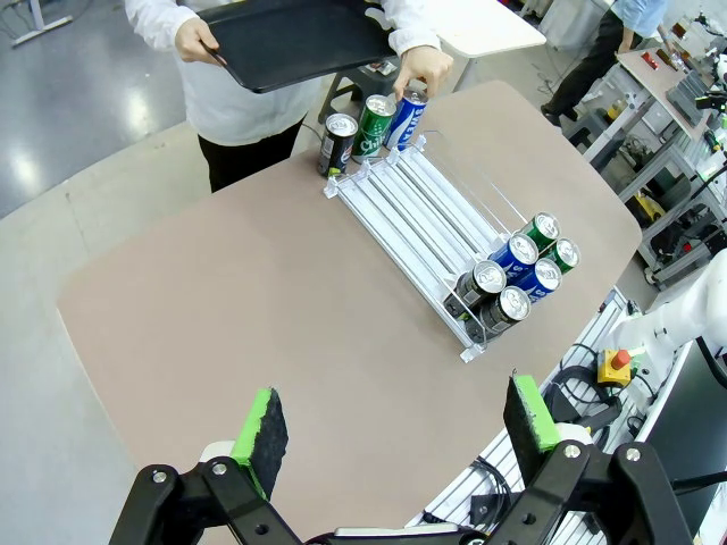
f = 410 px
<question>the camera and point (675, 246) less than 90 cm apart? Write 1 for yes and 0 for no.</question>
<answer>0</answer>
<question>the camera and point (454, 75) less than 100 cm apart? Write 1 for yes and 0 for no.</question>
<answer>0</answer>
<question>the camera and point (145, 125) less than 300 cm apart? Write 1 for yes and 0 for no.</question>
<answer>1</answer>
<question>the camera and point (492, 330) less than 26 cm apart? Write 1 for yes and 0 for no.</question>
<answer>0</answer>
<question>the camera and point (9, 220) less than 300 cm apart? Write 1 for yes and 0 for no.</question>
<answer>1</answer>
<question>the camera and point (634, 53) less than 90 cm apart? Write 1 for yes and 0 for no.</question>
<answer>0</answer>
